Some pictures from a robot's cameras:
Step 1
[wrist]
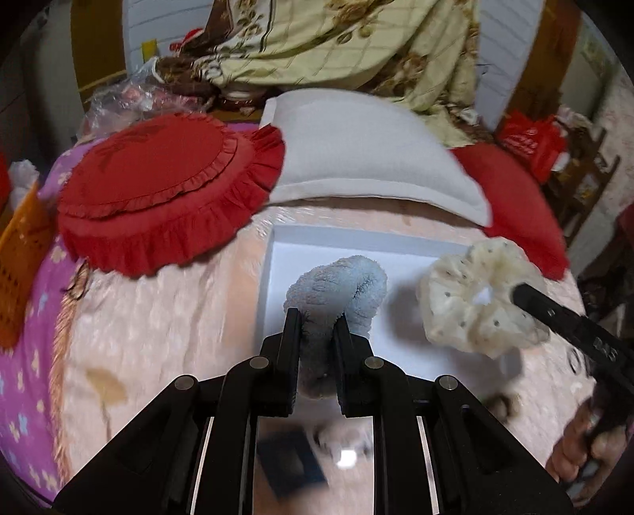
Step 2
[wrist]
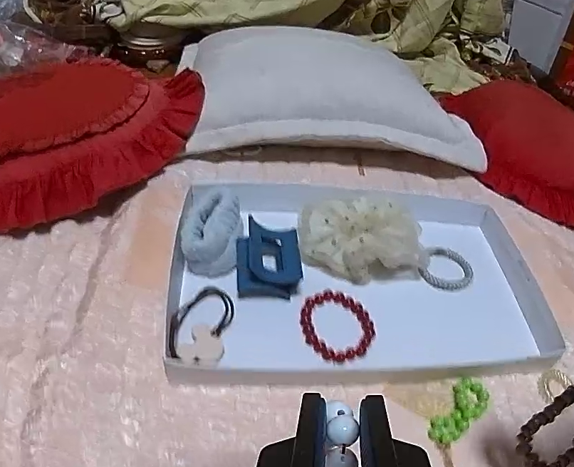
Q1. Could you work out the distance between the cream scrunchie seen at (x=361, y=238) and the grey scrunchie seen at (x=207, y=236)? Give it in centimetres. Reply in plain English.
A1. It comes to 13.2 centimetres.

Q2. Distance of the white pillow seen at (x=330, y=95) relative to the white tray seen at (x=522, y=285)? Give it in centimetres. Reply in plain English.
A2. That's roughly 30.5 centimetres.

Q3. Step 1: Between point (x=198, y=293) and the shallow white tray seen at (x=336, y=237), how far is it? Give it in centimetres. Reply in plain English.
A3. They're about 18.0 centimetres apart.

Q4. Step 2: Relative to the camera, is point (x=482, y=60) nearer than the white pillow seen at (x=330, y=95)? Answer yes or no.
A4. no

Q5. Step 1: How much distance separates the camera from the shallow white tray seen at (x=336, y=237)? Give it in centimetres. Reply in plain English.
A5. Estimated at 30.7 centimetres.

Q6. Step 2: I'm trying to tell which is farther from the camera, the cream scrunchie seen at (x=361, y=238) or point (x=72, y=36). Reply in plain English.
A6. Point (x=72, y=36), it's more distant.

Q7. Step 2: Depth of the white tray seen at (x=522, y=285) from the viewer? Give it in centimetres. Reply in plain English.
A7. Estimated at 39.8 centimetres.

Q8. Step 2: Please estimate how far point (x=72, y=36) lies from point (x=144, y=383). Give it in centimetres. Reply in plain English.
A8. About 77.8 centimetres apart.

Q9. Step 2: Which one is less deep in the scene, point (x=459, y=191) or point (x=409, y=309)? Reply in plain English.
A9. That would be point (x=409, y=309).

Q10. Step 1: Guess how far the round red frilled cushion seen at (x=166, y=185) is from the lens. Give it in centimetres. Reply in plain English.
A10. It's about 23.9 centimetres away.

